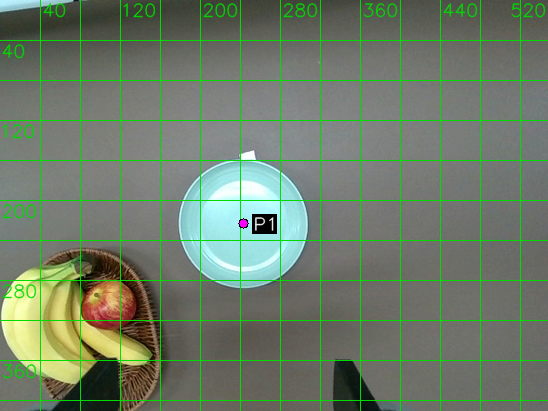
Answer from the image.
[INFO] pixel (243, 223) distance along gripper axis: 41.7 centimetres.
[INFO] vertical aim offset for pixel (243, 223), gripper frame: 3.5 centimetres up.
